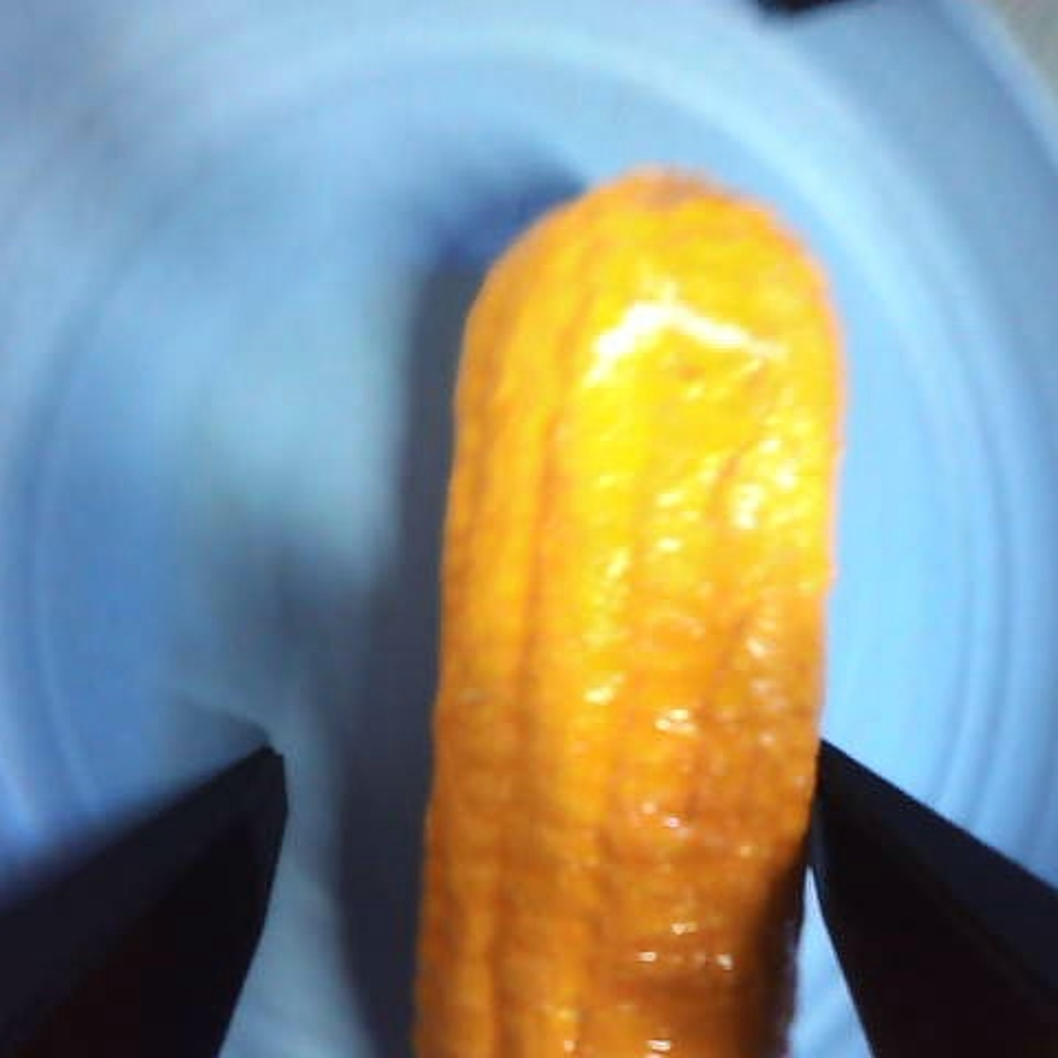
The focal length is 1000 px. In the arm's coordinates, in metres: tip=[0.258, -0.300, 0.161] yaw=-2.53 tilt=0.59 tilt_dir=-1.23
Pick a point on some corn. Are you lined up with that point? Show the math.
Corn: pixel (629, 664)
Where the gripper would land: (553, 770)
Gap right in the image ≈ 0.003 m
Gap up in the image ≈ 0.011 m
Image right, in the arm's axes = (cos(yaw), sin(yaw)) = (cos(-2.53), sin(-2.53)) = (-0.819, -0.574)
Image up, in the arm's axes = (-sin(yaw), cos(yaw)) = (0.574, -0.819)
Move = gap right * image right + gap up * image up = 0.003 * (-0.819, -0.574) + 0.011 * (0.574, -0.819) = (0.004, -0.011) m
Target = tip + move = (0.258, -0.300) + (0.004, -0.011) = (0.262, -0.311) m
Length of the move = sqrt(0.004^2 + (-0.011)^2) = 0.012 m
Lined up (within 0.02 m)? 0.012 < 0.02, so yes
